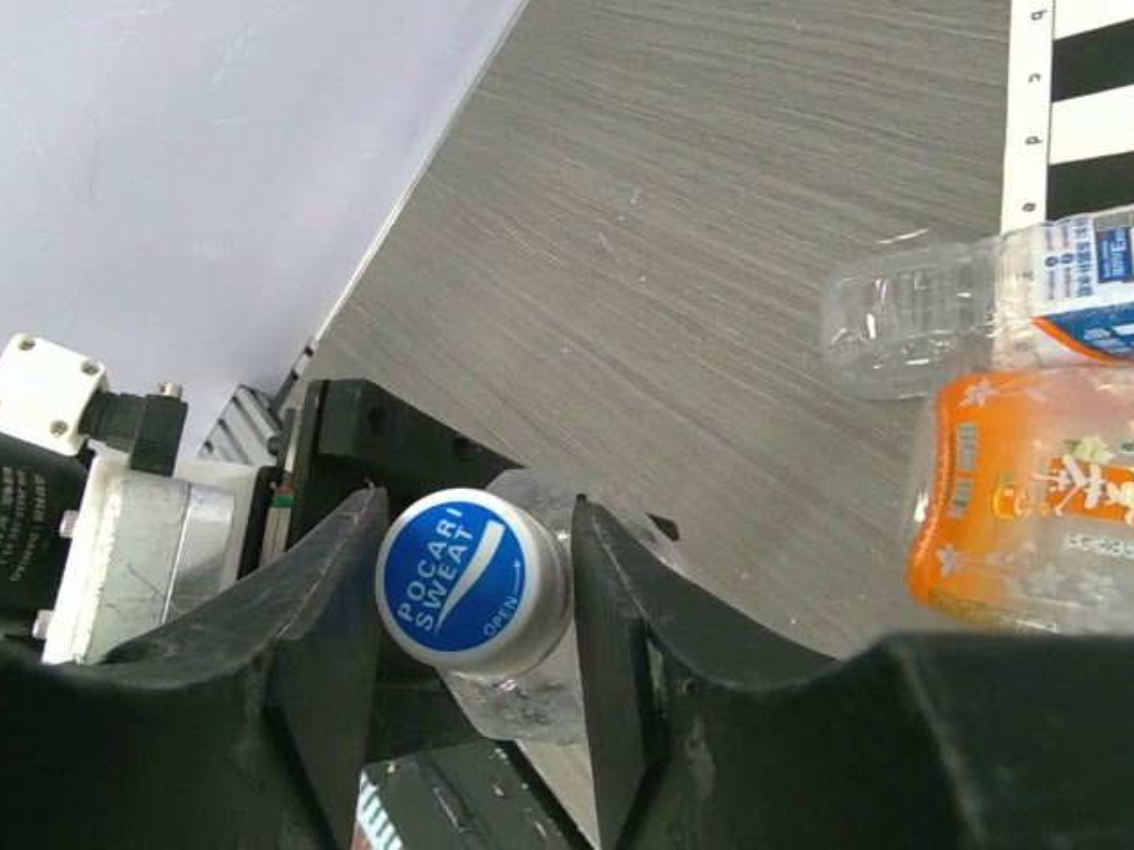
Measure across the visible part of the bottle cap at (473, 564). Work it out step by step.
Real size ≈ 3.0 cm
Opposite edges: (473, 489), (473, 673)
Size in the image = 673 − 489 = 184 px
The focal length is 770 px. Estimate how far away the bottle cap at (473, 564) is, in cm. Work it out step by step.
Distance from the camera = focal length × real size ÷ size in the image = 770 × 3.0 ÷ 184 = 12.6 cm
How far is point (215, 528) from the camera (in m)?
0.148
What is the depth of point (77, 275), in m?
0.663
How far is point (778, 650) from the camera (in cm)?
7.5
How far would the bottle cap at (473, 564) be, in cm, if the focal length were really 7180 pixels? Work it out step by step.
Distance from the camera = focal length × real size ÷ size in the image = 7180 × 3.0 ÷ 184 = 117.1 cm
